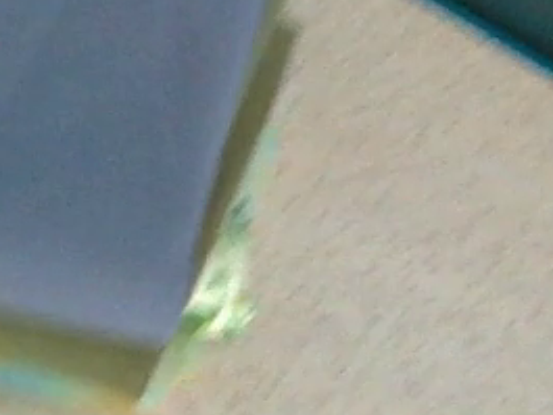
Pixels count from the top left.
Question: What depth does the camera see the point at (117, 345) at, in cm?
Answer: 26.2 centimetres

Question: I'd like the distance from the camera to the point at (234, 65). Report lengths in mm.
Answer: 339 millimetres

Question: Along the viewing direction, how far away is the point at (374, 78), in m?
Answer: 0.448 metres

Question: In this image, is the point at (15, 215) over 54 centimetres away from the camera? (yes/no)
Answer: No

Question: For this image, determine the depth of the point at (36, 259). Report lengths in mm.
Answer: 264 millimetres

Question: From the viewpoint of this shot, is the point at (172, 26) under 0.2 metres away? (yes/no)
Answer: No

